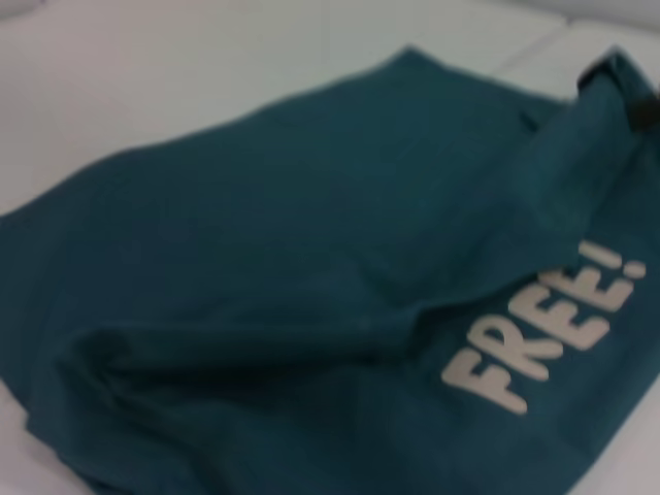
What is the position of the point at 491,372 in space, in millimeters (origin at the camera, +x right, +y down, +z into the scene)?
(89, 65, 335)

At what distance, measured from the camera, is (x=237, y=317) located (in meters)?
0.372

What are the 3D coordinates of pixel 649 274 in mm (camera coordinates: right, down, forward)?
(202, 15, 394)

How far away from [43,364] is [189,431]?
9.6 centimetres

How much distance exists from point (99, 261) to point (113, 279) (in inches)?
0.94

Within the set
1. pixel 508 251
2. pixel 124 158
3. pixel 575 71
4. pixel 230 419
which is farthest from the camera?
pixel 575 71

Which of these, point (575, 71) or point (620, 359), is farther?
point (575, 71)

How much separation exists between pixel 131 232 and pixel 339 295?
0.158 metres

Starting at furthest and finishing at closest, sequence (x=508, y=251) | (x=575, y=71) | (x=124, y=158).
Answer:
(x=575, y=71), (x=124, y=158), (x=508, y=251)

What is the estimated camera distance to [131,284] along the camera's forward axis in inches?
15.57

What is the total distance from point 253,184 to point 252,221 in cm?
5.1

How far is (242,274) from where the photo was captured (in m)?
0.404

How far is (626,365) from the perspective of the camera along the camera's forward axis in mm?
338

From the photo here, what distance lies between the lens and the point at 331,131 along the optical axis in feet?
1.832

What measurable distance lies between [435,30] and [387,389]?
554mm

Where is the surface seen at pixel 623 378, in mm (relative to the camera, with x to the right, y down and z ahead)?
(157, 67, 331)

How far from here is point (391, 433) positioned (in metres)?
0.302

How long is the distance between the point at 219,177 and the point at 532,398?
291 millimetres

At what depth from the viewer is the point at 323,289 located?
0.390 m

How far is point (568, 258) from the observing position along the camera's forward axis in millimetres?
403

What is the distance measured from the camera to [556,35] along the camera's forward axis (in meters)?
0.734

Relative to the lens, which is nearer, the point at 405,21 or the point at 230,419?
the point at 230,419

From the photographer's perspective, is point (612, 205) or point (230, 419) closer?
point (230, 419)
